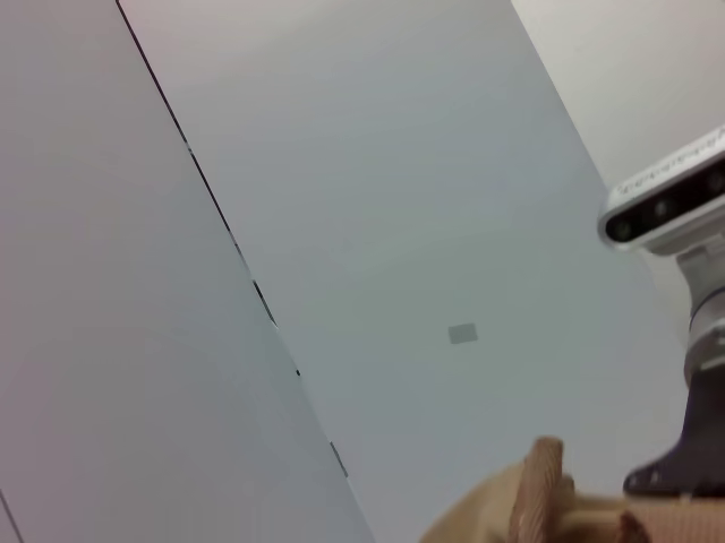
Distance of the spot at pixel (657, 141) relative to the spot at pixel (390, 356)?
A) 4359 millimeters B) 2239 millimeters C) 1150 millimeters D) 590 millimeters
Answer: D)
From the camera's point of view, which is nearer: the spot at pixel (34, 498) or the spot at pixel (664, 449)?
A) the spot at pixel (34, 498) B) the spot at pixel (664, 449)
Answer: A)
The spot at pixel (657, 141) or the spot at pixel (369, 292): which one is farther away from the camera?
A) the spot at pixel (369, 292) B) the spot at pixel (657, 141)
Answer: B)
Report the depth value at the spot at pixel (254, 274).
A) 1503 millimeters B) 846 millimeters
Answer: B)
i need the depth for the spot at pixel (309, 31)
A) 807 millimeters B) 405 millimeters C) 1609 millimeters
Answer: A)
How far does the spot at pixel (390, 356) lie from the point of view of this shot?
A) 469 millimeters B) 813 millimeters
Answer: B)
